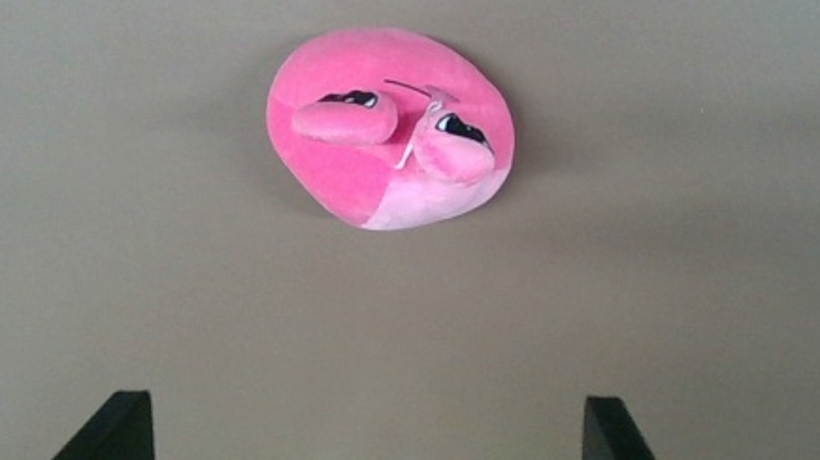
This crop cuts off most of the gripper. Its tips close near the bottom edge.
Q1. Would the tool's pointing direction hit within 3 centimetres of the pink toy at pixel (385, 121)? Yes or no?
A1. no

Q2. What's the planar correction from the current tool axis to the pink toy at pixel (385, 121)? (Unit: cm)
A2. Left 0.8 centimetres; up 6.5 centimetres.

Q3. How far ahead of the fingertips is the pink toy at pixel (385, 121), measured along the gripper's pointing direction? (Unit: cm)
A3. Approx. 28.2 centimetres.

